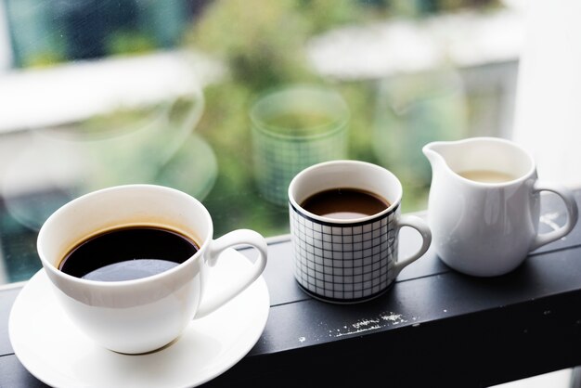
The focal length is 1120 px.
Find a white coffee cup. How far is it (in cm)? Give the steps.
Position in the image: (150, 294)
Edge pixels: (43, 263), (262, 270)
Size in pixels = sqrt((262 - 43)**2 + (270 - 263)**2) = 219 px
Real size ~ 11.6 cm
Depth = focal length * real size / size in pixels = 1120 * 11.6 / 219 = 59.3 cm
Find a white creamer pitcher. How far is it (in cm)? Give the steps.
Position in the image: (487, 204)
Edge pixels: (443, 141), (524, 258)
Size in pixels = sqrt((524 - 443)**2 + (258 - 141)**2) = 142 px
Real size ~ 8.3 cm
Depth = focal length * real size / size in pixels = 1120 * 8.3 / 142 = 65.5 cm
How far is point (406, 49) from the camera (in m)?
0.738
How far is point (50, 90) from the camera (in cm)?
67.4
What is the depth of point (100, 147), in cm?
69.7
